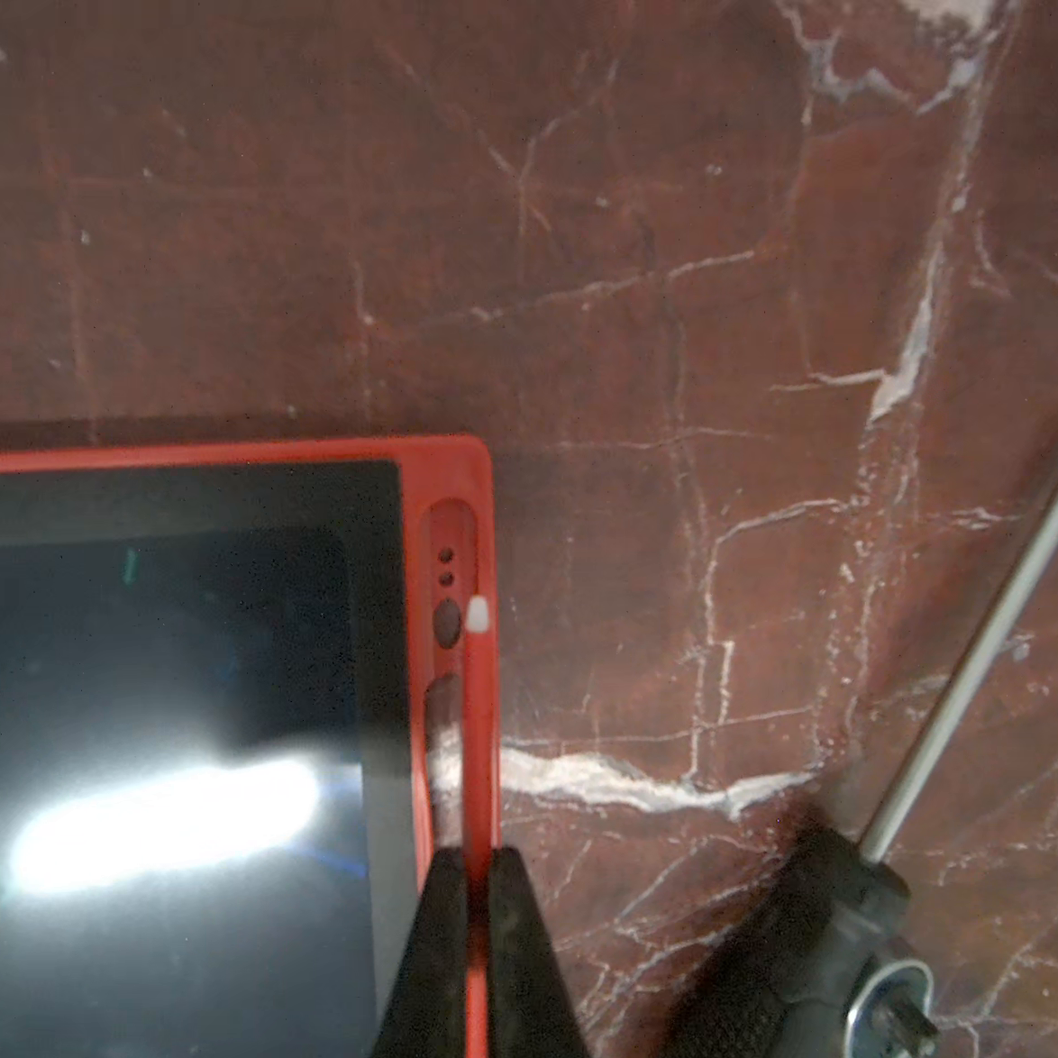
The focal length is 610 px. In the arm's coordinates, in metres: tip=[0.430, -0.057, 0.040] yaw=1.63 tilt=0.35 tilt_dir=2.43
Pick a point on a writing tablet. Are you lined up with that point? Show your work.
Writing tablet: pixel (89, 655)
Where the gripper would land: (448, 790)
Gap right in the image ≈ -0.057 m
Gap up in the image ≈ 0.031 m
Image right, in the arm's axes = (cos(yaw), sin(yaw)) = (cos(1.63), sin(1.63)) = (-0.059, 0.998)
Image up, in the arm's axes = (-sin(yaw), cos(yaw)) = (-0.998, -0.059)
Move = gap right × image right + gap up × image up = -0.057 × (-0.059, 0.998) + 0.031 × (-0.998, -0.059) = (-0.028, -0.059) m
Goal = tip + move = (0.430, -0.057) + (-0.028, -0.059) = (0.402, -0.116) m
Length of the move = √((-0.028)² + (-0.059)²) = 0.065 m
Lined up (within 0.02 m)? 0.065 ≥ 0.02, so no
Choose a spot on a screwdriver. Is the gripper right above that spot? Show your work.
Screwdriver: pixel (989, 647)
Where the gripper would land: (448, 790)
Gap right in the image ≈ 0.114 m
Gap up in the image ≈ 0.020 m
Image right, in the arm's axes = (cos(yaw), sin(yaw)) = (cos(1.63), sin(1.63)) = (-0.059, 0.998)
Image up, in the arm's axes = (-sin(yaw), cos(yaw)) = (-0.998, -0.059)
Move = gap right × image right + gap up × image up = 0.114 × (-0.059, 0.998) + 0.020 × (-0.998, -0.059) = (-0.027, 0.113) m
Goal = tip + move = (0.430, -0.057) + (-0.027, 0.113) = (0.403, 0.056) m
Length of the move = √((-0.027)² + 0.113²) = 0.116 m
Lined up (within 0.02 m)? 0.116 ≥ 0.02, so no
